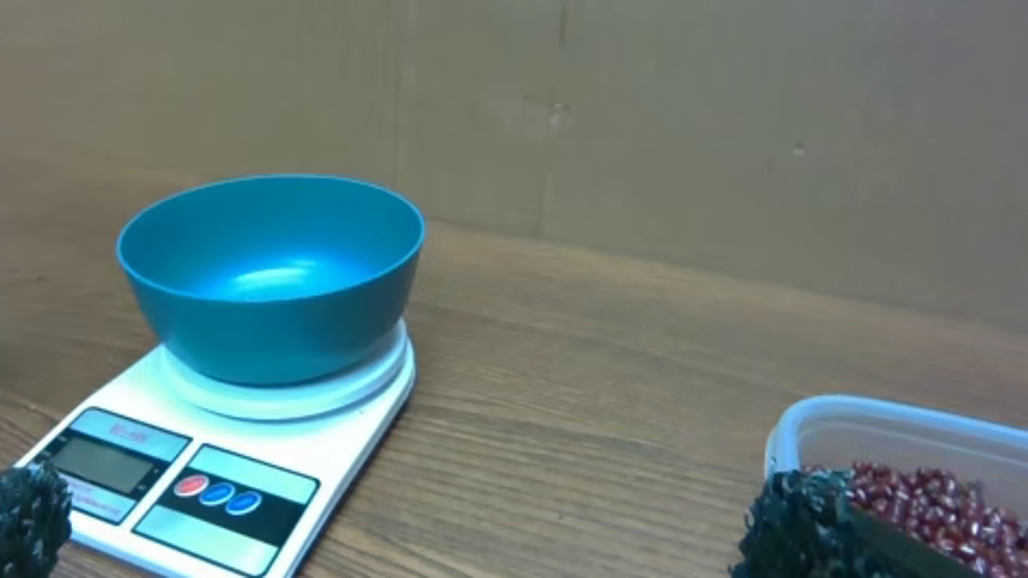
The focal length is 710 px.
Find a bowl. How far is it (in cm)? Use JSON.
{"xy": [268, 259], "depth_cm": 47.3}
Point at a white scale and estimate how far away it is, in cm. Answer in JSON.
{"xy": [209, 466], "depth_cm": 34.1}
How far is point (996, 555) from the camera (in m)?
0.27
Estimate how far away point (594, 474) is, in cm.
37.2
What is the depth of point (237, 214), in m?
0.46
